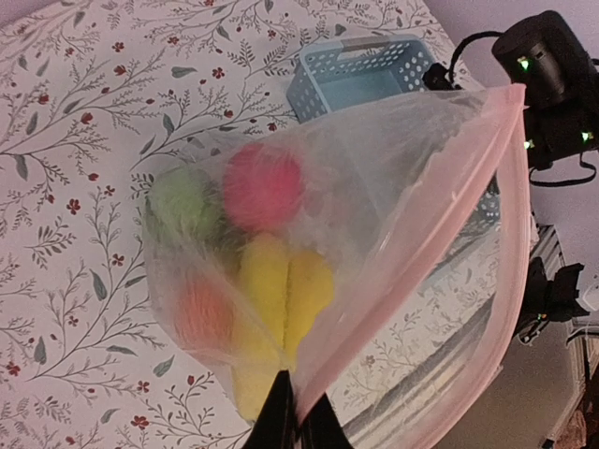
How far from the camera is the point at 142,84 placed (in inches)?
13.08

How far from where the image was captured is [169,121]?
1.109ft

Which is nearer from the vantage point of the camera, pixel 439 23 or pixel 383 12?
pixel 383 12

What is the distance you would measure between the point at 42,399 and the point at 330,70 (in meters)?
0.535

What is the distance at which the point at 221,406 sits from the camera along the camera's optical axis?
0.309 m

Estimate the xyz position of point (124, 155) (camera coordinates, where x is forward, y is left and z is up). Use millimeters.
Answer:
(316, 191, 72)

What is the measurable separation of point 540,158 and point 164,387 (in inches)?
17.41

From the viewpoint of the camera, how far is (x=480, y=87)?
54.9 cm

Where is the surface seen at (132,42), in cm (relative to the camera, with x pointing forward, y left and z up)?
(33.3, 21.3, 23.1)

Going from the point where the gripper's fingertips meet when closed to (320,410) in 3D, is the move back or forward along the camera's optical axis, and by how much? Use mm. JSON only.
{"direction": "back", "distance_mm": 25}

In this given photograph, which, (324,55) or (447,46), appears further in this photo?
(447,46)

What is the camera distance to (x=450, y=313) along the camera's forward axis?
0.428 metres

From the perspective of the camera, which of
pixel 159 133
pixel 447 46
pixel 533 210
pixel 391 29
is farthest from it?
pixel 533 210

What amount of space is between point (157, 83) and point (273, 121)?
0.153 meters

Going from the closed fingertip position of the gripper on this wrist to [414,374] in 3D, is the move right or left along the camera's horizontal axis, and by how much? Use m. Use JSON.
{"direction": "right", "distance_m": 0.165}

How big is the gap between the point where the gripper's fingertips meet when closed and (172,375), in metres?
0.270

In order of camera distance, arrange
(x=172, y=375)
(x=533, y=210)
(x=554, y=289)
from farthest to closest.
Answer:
1. (x=533, y=210)
2. (x=554, y=289)
3. (x=172, y=375)

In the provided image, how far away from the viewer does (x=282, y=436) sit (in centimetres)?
6.0

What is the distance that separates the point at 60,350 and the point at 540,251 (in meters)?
0.825

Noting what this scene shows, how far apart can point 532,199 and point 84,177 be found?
2.713 ft

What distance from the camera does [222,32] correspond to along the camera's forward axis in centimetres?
37.6

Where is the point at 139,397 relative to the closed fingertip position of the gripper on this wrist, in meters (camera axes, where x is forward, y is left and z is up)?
(0.188, 0.170, -0.140)

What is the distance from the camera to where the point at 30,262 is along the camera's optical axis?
0.864 feet

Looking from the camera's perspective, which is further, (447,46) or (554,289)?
(447,46)

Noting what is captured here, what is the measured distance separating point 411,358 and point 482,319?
0.533 feet

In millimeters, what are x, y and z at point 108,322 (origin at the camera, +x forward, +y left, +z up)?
(285, 199, -107)

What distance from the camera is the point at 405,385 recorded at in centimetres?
38.6
